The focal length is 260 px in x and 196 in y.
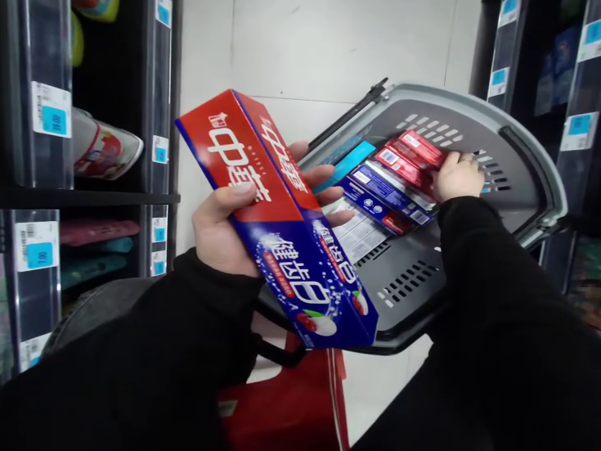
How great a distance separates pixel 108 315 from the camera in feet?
0.726

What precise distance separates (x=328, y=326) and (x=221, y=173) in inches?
5.86

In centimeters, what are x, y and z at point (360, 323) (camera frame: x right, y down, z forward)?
(3.8, 8.0, 16.7)

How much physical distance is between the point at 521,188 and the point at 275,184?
0.459 meters

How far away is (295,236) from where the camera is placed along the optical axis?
0.536 feet

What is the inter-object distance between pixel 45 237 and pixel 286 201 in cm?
38.0

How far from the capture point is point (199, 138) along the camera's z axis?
0.166m

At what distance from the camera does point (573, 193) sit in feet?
1.470

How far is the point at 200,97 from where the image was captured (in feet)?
2.277

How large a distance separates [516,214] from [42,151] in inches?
28.04

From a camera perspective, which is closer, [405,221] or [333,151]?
[333,151]

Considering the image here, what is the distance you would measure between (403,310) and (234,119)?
43.6 centimetres

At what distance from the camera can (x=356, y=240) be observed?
2.174 feet

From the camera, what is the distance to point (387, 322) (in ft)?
1.410

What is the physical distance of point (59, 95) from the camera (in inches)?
13.25

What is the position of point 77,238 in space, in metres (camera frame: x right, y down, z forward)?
(-0.385, 0.029, 0.465)

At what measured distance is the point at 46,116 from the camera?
0.334 meters

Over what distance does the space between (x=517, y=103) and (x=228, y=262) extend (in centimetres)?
81.2

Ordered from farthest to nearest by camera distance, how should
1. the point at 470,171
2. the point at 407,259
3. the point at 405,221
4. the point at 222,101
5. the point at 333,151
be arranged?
the point at 405,221, the point at 407,259, the point at 470,171, the point at 333,151, the point at 222,101

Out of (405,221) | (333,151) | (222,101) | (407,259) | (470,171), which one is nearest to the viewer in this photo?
(222,101)

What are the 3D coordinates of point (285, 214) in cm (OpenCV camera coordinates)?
(-0.9, -0.9, 15.9)

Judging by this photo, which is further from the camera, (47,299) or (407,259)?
(407,259)

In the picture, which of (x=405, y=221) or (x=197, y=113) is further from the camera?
(x=405, y=221)
